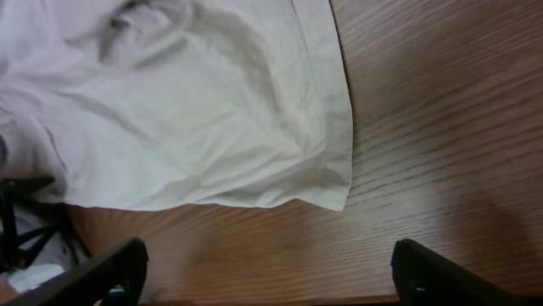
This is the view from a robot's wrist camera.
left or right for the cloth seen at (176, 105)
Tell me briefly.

My answer: left.

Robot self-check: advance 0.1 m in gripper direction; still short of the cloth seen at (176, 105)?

Yes

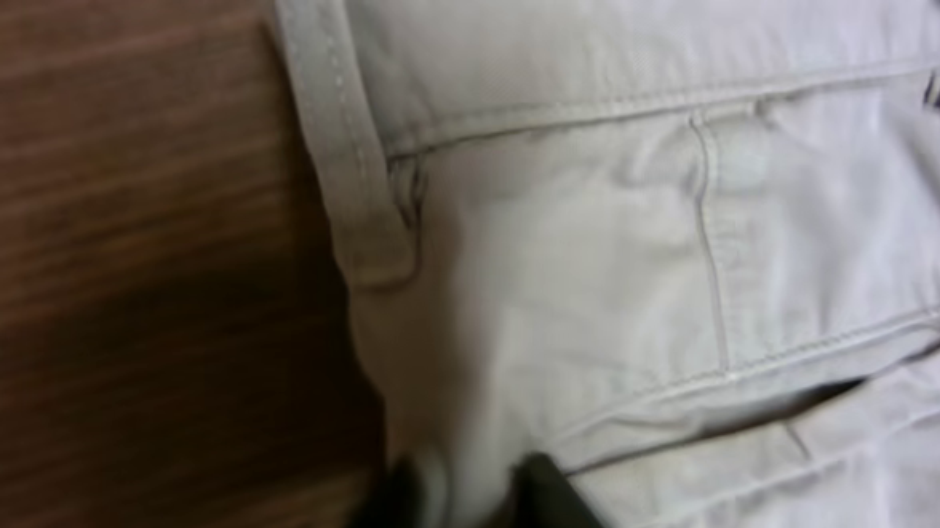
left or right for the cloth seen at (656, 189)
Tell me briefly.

My answer: right.

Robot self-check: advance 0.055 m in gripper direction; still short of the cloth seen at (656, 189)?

No

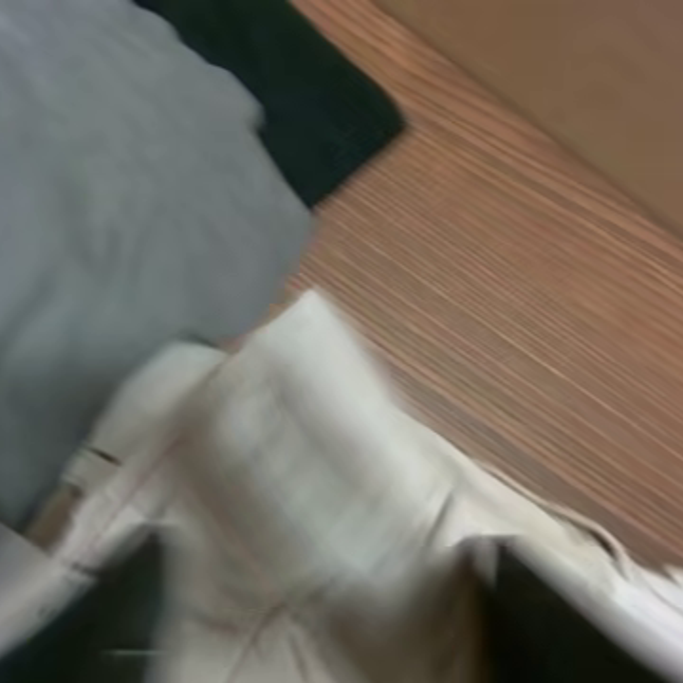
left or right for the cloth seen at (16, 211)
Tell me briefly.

My answer: left.

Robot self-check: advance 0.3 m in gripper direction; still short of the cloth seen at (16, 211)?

No

